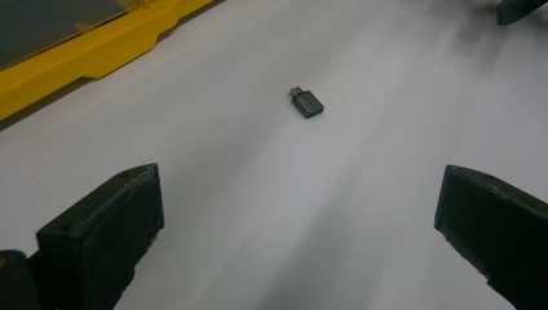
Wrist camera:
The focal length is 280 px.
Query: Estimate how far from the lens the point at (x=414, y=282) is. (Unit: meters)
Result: 0.144 m.
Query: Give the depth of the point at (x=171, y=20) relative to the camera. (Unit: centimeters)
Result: 22.1 cm.
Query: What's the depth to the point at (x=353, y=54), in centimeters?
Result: 25.1 cm.
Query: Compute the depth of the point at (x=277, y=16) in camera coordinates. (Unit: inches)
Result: 10.8 in.
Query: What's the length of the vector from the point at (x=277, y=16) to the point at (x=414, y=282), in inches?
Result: 9.9 in.
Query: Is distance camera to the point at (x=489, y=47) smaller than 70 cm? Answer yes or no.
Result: Yes.
